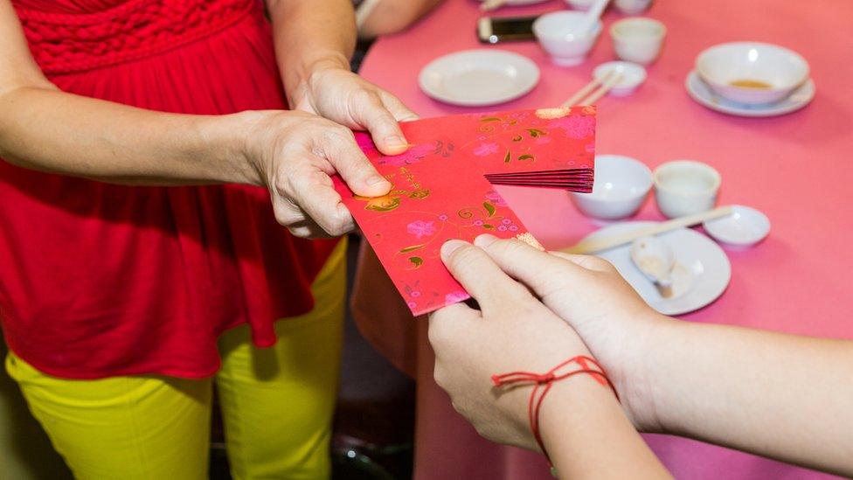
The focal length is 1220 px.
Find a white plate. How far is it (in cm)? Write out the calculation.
Pixel: (685, 255)
Edge pixels: (587, 238), (727, 283)
Size in the image = √((727 - 587)² + (283 - 238)²) = 147 px
True size ≈ 14.1 cm
Distance = focal length · true size / size in the image = 1220 · 14.1 / 147 = 117.0 cm
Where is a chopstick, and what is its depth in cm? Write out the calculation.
Pixel: (646, 231)
Edge pixels: (560, 250), (730, 210)
Size in the image = √((730 - 560)² + (250 - 210)²) = 175 px
True size ≈ 17.2 cm
Distance = focal length · true size / size in the image = 1220 · 17.2 / 175 = 119.9 cm
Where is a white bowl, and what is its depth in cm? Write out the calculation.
Pixel: (752, 72)
Edge pixels: (696, 67), (807, 75)
Size in the image = √((807 - 696)² + (75 - 67)²) = 111 px
True size ≈ 13.3 cm
Distance = focal length · true size / size in the image = 1220 · 13.3 / 111 = 146.2 cm
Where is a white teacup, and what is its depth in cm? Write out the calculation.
Pixel: (565, 37)
Edge pixels: (533, 24), (592, 46)
Size in the image = √((592 - 533)² + (46 - 24)²) = 63 px
True size ≈ 7.7 cm
Distance = focal length · true size / size in the image = 1220 · 7.7 / 63 = 149.1 cm
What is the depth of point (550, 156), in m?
1.086
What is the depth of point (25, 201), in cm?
118.1
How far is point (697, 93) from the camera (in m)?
1.421
